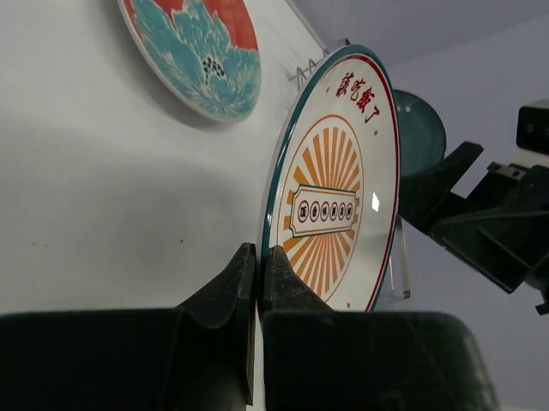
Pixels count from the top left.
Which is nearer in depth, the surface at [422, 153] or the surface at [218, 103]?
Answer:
surface at [218, 103]
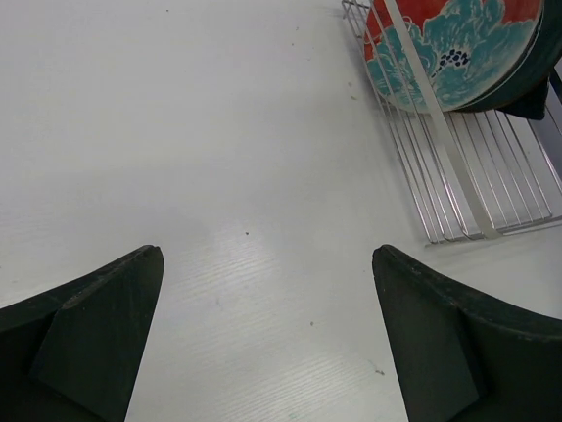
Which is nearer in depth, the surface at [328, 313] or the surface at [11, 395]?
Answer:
surface at [11, 395]
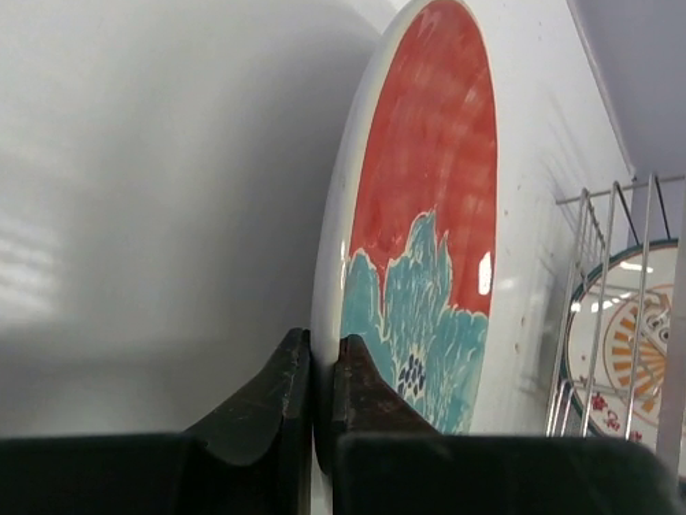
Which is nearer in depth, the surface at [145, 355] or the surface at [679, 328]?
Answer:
surface at [145, 355]
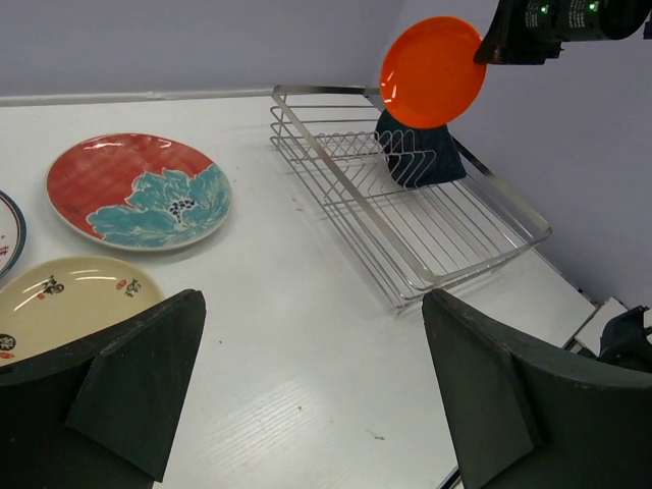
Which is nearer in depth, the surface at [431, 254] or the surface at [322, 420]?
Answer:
surface at [322, 420]
